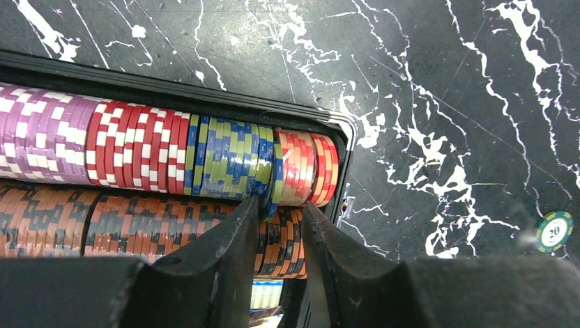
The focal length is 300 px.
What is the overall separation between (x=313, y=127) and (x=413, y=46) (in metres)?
0.093

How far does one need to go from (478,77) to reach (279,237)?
0.574 ft

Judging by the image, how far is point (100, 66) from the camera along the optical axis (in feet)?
0.498

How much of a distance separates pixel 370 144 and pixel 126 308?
0.612 ft

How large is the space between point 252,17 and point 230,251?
0.133 meters

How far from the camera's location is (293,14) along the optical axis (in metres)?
0.168

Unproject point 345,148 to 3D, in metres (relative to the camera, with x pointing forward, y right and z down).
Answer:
(0.159, 0.029, -0.008)

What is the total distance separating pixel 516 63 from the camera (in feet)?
0.700

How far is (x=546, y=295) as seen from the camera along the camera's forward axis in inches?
1.24

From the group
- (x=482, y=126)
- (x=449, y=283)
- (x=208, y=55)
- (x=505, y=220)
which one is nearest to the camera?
(x=449, y=283)

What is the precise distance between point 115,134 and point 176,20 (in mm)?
73

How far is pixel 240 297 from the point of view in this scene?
0.087 meters

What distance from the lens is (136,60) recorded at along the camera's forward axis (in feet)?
0.510

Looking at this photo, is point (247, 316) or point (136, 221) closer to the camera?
point (247, 316)

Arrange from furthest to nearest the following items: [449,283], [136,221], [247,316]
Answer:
1. [136,221]
2. [247,316]
3. [449,283]

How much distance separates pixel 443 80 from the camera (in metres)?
0.203

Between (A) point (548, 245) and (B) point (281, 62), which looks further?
(A) point (548, 245)

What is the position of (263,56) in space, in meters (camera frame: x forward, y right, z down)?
(0.170, -0.015, -0.061)

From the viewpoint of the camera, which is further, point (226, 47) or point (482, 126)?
point (482, 126)

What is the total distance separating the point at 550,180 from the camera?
0.825ft

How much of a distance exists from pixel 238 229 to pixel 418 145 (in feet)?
0.520

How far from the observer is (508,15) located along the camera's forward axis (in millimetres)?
202

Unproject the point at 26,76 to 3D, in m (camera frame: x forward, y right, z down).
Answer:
(0.123, -0.111, -0.037)
